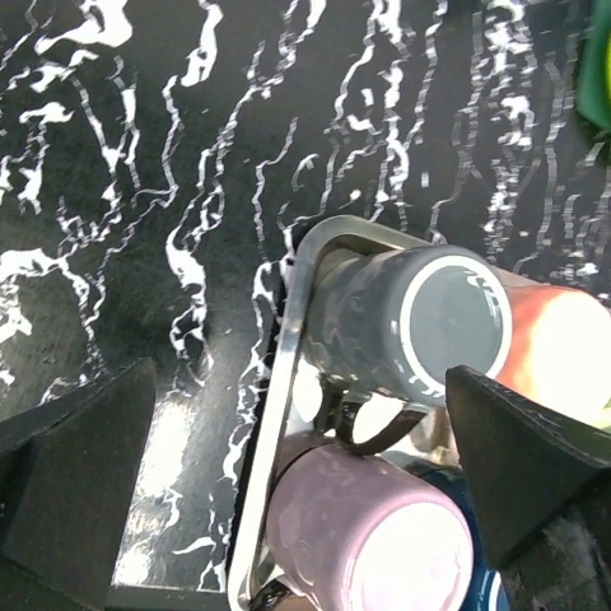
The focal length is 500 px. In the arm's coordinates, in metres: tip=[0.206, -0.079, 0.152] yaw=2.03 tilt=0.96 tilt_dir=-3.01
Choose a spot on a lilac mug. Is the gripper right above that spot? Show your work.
Lilac mug: pixel (363, 537)
Spot straight below the gripper: (198, 348)
Error right in the picture ≈ 0.059 m
Error up in the picture ≈ -0.084 m
Picture right, in the arm's axes = (cos(yaw), sin(yaw)) = (cos(2.03), sin(2.03)) = (-0.443, 0.896)
Picture up, in the arm's axes = (-sin(yaw), cos(yaw)) = (-0.896, -0.443)
Move = error right × picture right + error up × picture up = 0.059 × (-0.443, 0.896) + (-0.084) × (-0.896, -0.443) = (0.049, 0.090) m
Goal = tip + move = (0.206, -0.079) + (0.049, 0.090) = (0.255, 0.011) m
Length of the move = √(0.049² + 0.090²) = 0.102 m
Lined up (within 0.02 m)? 0.102 ≥ 0.02, so no
